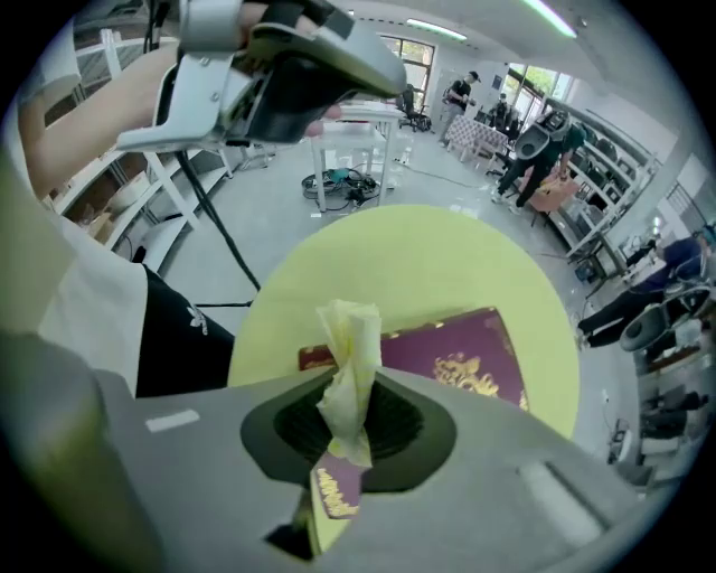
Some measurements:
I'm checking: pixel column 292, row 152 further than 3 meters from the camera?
no

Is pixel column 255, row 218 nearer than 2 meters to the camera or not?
yes

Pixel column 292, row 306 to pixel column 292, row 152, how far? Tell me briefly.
I'd say 2.81 meters.

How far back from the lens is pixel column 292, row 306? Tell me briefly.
Around 0.20 meters.

